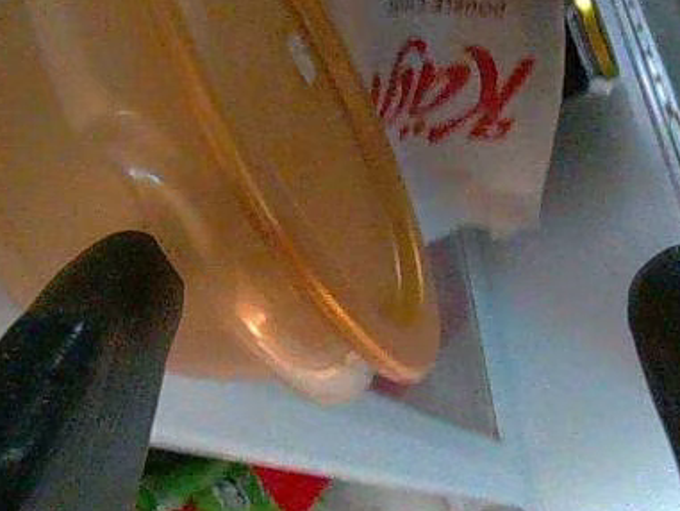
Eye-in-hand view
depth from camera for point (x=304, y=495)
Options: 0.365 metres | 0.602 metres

0.365 metres

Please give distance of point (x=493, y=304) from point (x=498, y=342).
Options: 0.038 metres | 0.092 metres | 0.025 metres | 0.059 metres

0.025 metres

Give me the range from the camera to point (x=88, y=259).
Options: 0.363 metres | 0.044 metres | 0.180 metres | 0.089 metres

0.089 metres

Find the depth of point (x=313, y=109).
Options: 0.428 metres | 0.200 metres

0.200 metres

